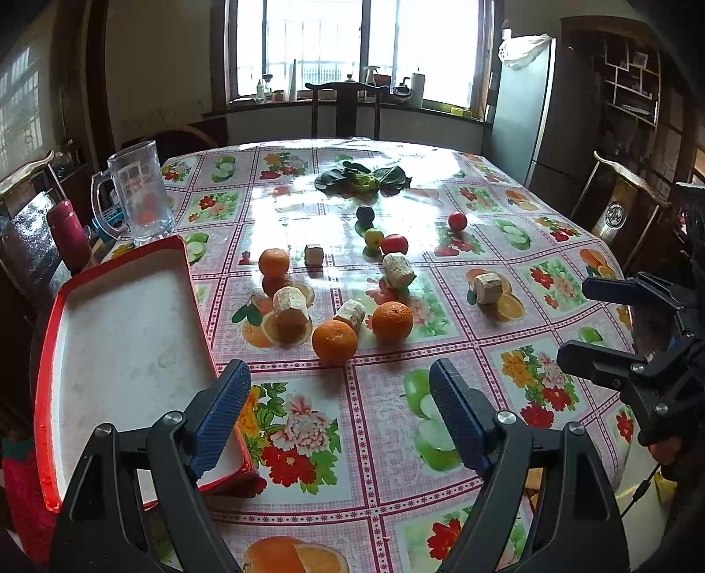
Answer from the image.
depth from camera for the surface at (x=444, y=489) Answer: 14.0 cm.
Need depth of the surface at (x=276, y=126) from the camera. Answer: 139.8 cm.
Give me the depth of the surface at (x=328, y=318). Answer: 25.5 cm.
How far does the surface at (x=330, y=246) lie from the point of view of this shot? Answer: 34.3 cm.
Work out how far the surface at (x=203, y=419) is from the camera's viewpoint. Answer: 7.3 cm.
